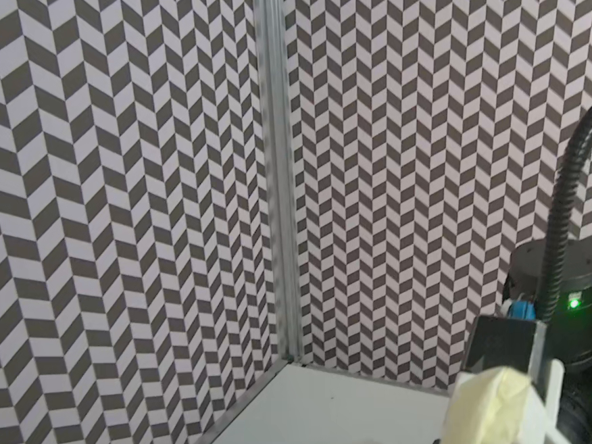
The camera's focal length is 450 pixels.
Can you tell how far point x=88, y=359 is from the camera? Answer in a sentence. The camera is 0.610 m from point x=88, y=359.
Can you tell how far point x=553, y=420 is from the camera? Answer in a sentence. The camera is 0.161 m from point x=553, y=420.
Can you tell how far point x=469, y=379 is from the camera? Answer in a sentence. The camera is 0.096 m from point x=469, y=379.
